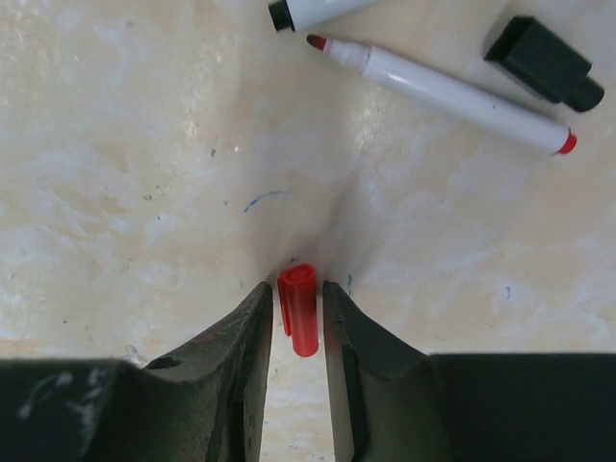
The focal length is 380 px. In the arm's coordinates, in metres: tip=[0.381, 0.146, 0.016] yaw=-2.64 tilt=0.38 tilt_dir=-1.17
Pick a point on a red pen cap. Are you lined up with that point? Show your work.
Red pen cap: pixel (295, 281)
Spot straight below the gripper: (298, 285)
Gap right in the picture ≈ -0.001 m
Gap up in the picture ≈ 0.007 m
Picture right, in the arm's axes = (cos(yaw), sin(yaw)) = (cos(-2.64), sin(-2.64)) = (-0.877, -0.481)
Picture up, in the arm's axes = (-sin(yaw), cos(yaw)) = (0.481, -0.877)
Move = gap right · picture right + gap up · picture up = -0.001 · (-0.877, -0.481) + 0.007 · (0.481, -0.877) = (0.004, -0.006) m
New position = tip + move = (0.381, 0.146) + (0.004, -0.006) = (0.385, 0.140) m
Distance to move = √(0.004² + (-0.006)²) = 0.007 m
Lined up (within 0.02 m)? 0.007 < 0.02, so yes
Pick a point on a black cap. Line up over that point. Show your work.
Black cap: pixel (526, 50)
Spot straight below the gripper: (298, 285)
Gap right in the picture ≈ 0.061 m
Gap up in the picture ≈ 0.085 m
Picture right, in the arm's axes = (cos(yaw), sin(yaw)) = (cos(-2.64), sin(-2.64)) = (-0.877, -0.481)
Picture up, in the arm's axes = (-sin(yaw), cos(yaw)) = (0.481, -0.877)
Move = gap right · picture right + gap up · picture up = 0.061 · (-0.877, -0.481) + 0.085 · (0.481, -0.877) = (-0.013, -0.104) m
New position = tip + move = (0.381, 0.146) + (-0.013, -0.104) = (0.368, 0.042) m
Distance to move = √((-0.013)² + (-0.104)²) = 0.105 m
Lined up before the move (within 0.02 m)? 0.105 ≥ 0.02, so no
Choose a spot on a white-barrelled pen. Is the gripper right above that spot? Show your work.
White-barrelled pen: pixel (377, 64)
Spot straight below the gripper: (298, 285)
Gap right in the picture ≈ 0.022 m
Gap up in the picture ≈ 0.080 m
Picture right, in the arm's axes = (cos(yaw), sin(yaw)) = (cos(-2.64), sin(-2.64)) = (-0.877, -0.481)
Picture up, in the arm's axes = (-sin(yaw), cos(yaw)) = (0.481, -0.877)
Move = gap right · picture right + gap up · picture up = 0.022 · (-0.877, -0.481) + 0.080 · (0.481, -0.877) = (0.019, -0.081) m
New position = tip + move = (0.381, 0.146) + (0.019, -0.081) = (0.400, 0.065) m
Distance to move = √(0.019² + (-0.081)²) = 0.083 m
Lined up (within 0.02 m)? 0.083 ≥ 0.02, so no
